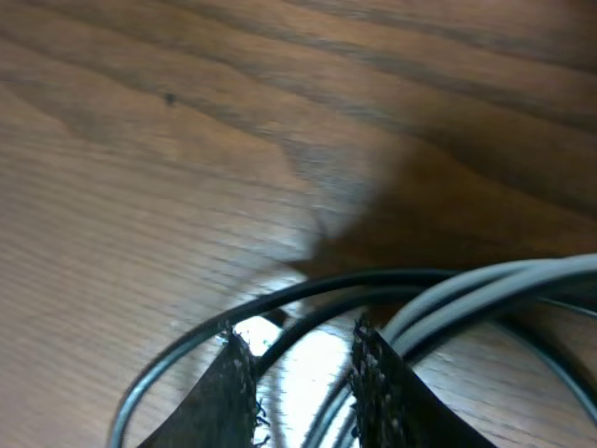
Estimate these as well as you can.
* **measured depth of point (x=401, y=336) (inches):** 4.1
* **distance between point (x=430, y=336) and point (x=473, y=213) (inches):** 1.3
* **farthest of point (x=207, y=382) and point (x=495, y=72):** point (x=495, y=72)
* **point (x=177, y=234) camera depth (inches):** 5.1
* **Distance (point (x=401, y=336), point (x=495, y=72)) (inches):** 2.7
* **measured depth of point (x=486, y=252) (inches):** 4.1
* **straight-line distance point (x=207, y=382) to point (x=177, y=234) (inches):** 2.6
